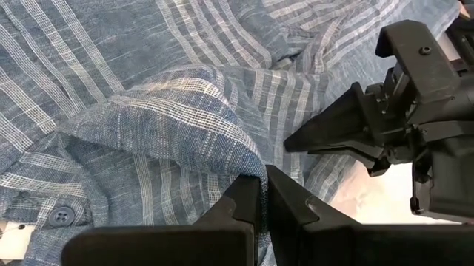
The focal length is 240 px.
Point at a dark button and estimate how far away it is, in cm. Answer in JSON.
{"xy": [61, 216], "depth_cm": 14.7}
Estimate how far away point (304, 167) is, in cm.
24.2
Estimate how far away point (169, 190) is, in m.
0.165
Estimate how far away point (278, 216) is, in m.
0.078
